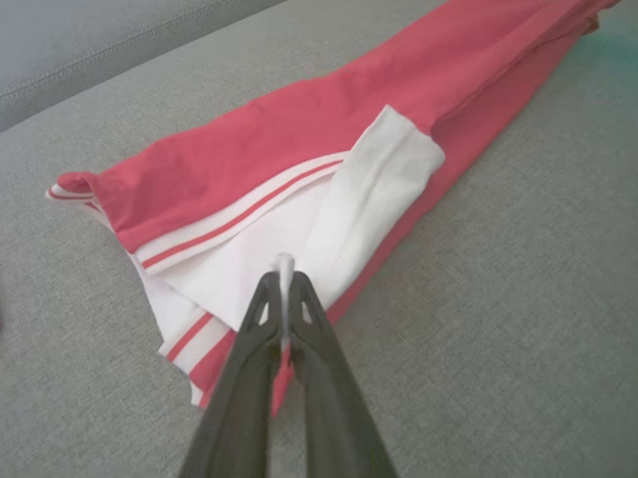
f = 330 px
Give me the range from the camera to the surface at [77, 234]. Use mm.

I'd estimate 181 millimetres.

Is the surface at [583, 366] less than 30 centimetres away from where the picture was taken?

Yes.

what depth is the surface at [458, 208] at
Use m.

Looks like 0.197 metres.

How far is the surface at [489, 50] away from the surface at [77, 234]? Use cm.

I'd say 29.4 centimetres.

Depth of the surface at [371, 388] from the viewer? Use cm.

The camera is 14.6 centimetres from the surface at [371, 388].

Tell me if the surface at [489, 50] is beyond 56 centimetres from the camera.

No.

